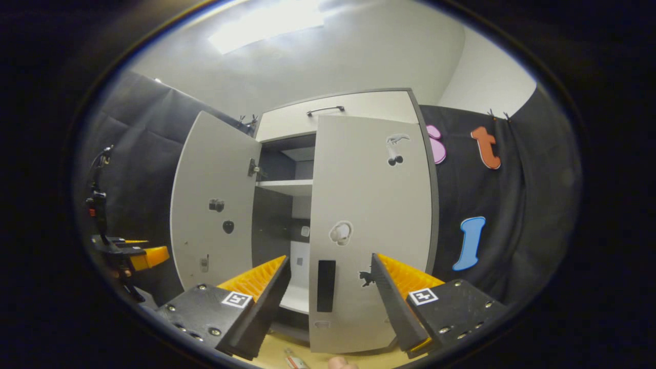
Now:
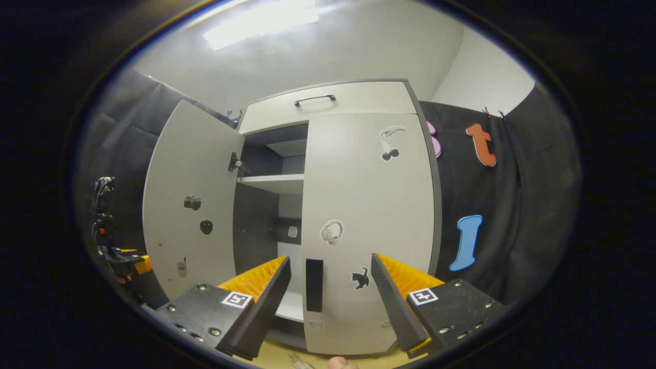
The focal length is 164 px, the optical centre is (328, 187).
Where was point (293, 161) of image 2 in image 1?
[305, 166]
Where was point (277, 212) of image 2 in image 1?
[291, 213]
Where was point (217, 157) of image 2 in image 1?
[237, 164]
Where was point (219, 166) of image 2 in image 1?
[239, 171]
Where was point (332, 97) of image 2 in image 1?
[341, 108]
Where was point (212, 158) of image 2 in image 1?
[234, 165]
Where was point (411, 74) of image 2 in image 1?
[415, 79]
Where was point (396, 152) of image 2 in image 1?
[401, 159]
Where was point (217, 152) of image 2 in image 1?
[237, 159]
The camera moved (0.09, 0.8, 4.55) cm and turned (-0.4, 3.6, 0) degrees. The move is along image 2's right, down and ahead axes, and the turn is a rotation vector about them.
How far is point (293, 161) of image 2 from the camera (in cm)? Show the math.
In image 1: (305, 166)
Lens distortion: small
Without the rotation = (305, 166) rotated by (0.4, -3.6, 0) degrees = (294, 165)
Shift in y = 165 - 161 = 4 px, too small to triangulate
Depth ≈ 68.9 cm
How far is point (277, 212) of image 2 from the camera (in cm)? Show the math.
In image 1: (291, 213)
Lens distortion: small
Without the rotation = (291, 213) rotated by (0.4, -3.6, 0) degrees = (280, 212)
Shift in x = 280 - 277 = 3 px, too small to triangulate
Depth ≈ 67.3 cm
